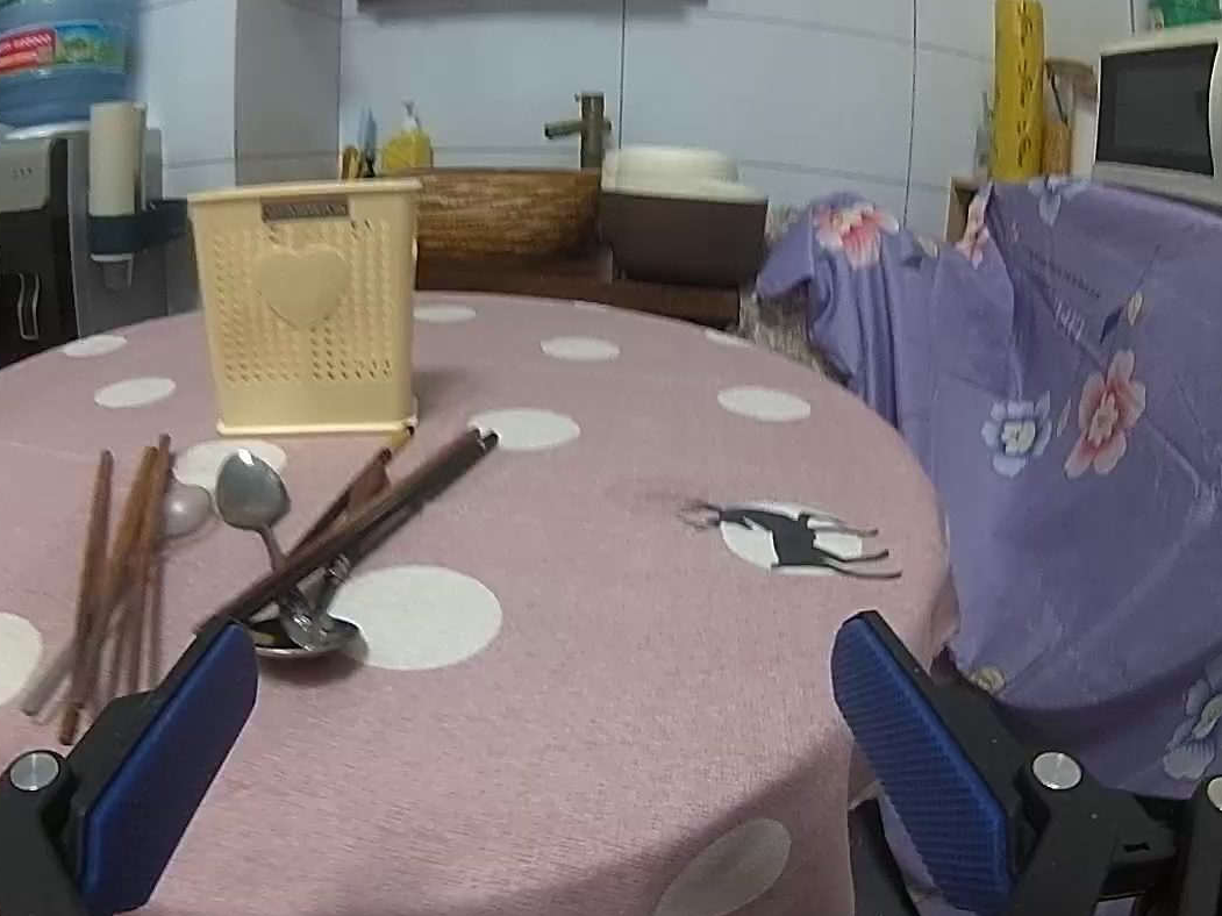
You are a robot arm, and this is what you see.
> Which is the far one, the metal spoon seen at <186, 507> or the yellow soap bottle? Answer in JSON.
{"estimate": "yellow soap bottle"}
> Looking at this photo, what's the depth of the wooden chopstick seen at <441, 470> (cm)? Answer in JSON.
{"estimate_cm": 38}
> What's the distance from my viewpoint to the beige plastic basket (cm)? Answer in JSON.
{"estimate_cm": 41}
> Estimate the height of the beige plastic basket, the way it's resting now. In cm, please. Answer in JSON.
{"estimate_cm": 15}
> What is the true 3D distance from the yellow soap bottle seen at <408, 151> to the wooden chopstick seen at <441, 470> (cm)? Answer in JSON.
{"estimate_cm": 112}
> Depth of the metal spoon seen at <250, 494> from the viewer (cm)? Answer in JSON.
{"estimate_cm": 34}
